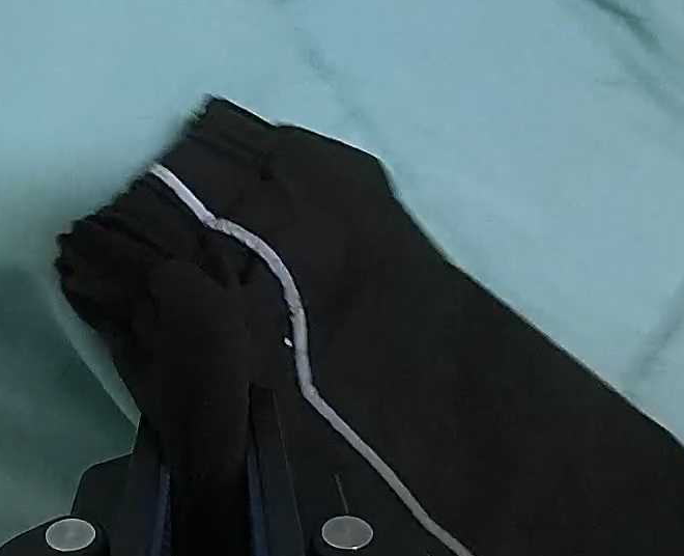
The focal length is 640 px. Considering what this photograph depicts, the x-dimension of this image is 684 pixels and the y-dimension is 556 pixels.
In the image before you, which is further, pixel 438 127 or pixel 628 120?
pixel 628 120

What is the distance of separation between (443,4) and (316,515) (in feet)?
1.024

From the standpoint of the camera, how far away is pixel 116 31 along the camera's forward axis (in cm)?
20.3

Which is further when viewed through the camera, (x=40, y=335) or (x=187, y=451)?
(x=40, y=335)

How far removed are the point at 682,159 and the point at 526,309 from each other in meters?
0.270

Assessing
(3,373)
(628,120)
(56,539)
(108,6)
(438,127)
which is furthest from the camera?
(628,120)

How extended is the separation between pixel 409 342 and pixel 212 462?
0.373 feet

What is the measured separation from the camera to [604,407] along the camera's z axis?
0.714 ft

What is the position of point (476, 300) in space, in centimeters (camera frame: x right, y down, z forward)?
(4.6, 0.8, 21.8)

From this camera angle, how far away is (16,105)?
0.173 metres

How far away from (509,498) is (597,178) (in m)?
0.219

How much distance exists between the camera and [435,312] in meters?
0.210

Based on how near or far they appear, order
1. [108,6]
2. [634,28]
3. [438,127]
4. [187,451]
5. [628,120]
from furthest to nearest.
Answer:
[634,28] → [628,120] → [438,127] → [108,6] → [187,451]

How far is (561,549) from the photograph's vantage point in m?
0.191

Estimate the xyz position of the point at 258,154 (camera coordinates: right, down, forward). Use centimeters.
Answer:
(-2.6, -3.8, 19.5)

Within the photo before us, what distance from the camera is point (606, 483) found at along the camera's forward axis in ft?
0.679

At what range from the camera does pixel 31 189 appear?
16.7 centimetres

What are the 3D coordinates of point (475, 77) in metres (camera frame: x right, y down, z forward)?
(0.072, -0.102, 0.317)

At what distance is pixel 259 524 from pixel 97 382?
97 mm

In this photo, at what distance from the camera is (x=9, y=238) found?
0.521ft

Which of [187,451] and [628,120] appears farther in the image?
[628,120]

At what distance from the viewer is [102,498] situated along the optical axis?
0.259 ft

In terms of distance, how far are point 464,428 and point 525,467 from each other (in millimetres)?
26
